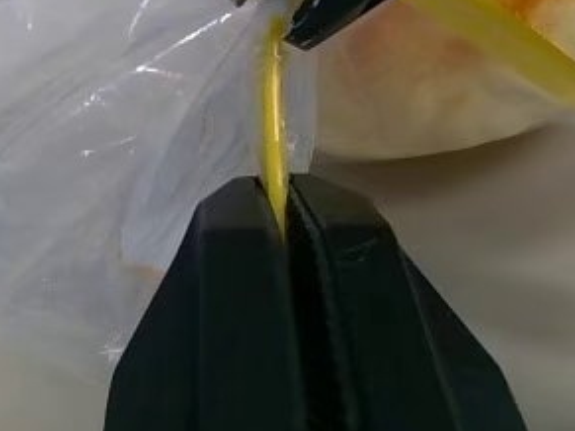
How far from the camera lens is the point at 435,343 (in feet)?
0.227

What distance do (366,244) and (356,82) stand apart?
9.8 centimetres

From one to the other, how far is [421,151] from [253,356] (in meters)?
0.125

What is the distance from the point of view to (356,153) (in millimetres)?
187

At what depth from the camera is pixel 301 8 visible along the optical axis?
96 millimetres

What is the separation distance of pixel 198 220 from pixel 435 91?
97 mm

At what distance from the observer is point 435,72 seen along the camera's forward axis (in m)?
0.164

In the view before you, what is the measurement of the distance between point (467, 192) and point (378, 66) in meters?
0.043

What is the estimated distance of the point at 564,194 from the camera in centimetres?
18.5

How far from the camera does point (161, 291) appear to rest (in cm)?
7.7

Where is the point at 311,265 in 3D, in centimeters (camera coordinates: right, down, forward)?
(0.2, 0.5, 7.7)

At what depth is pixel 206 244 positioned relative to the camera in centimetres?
7.6

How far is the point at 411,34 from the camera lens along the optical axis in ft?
0.529

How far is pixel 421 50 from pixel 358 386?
112 millimetres

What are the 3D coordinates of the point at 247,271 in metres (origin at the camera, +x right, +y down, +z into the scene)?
(-0.004, 0.005, 0.073)

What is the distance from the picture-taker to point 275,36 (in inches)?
3.87

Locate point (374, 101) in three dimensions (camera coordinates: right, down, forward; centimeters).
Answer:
(1.8, -2.5, 17.1)
